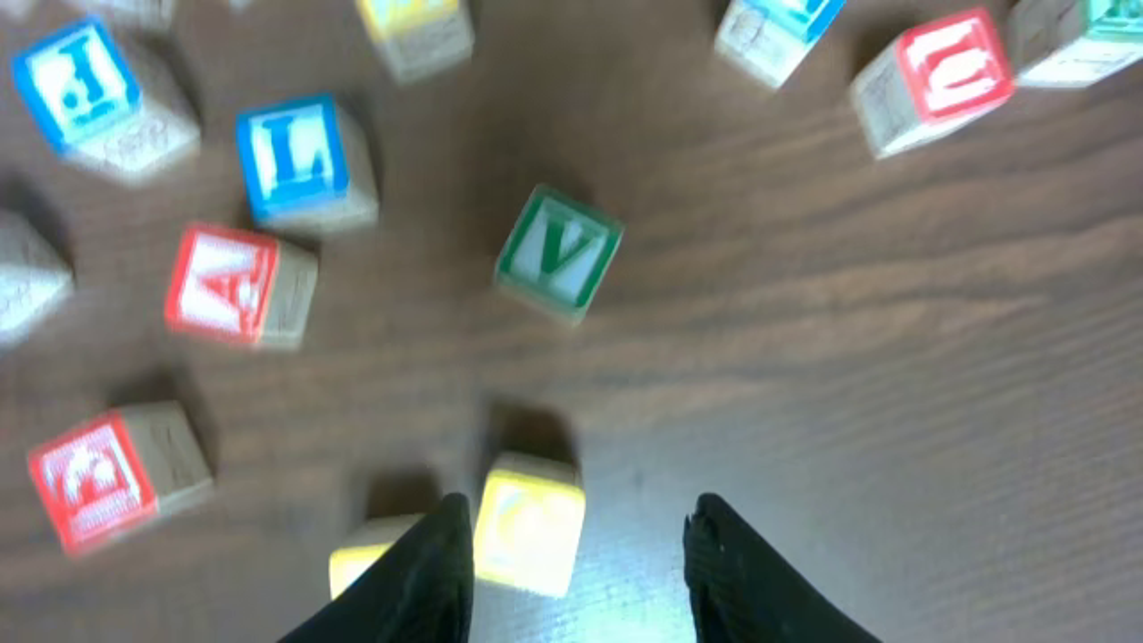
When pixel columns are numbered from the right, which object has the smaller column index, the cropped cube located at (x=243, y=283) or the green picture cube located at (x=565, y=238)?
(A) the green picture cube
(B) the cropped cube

(A) the green picture cube

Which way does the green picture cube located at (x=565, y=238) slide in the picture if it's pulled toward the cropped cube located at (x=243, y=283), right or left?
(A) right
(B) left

(B) left

